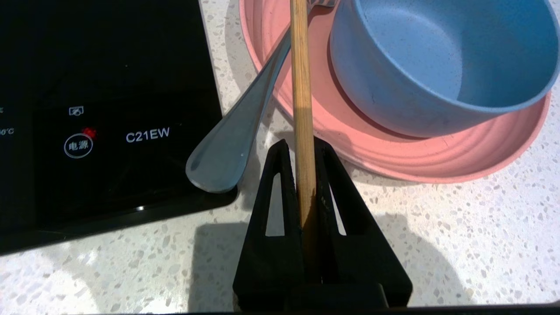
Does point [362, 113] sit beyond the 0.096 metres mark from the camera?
yes
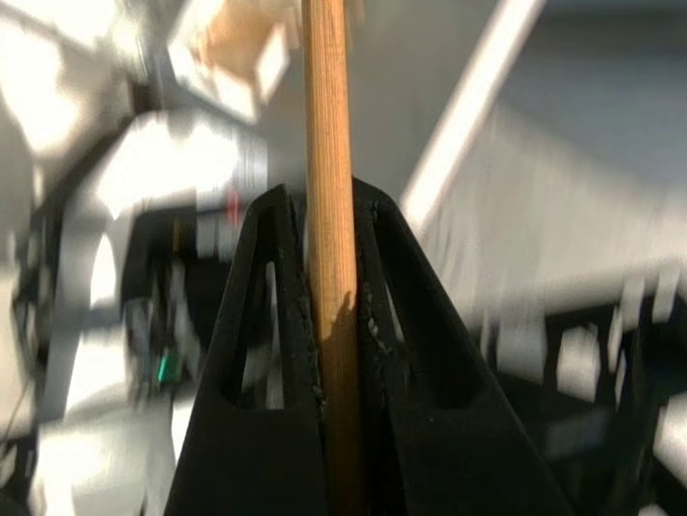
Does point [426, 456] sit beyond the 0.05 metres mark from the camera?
yes
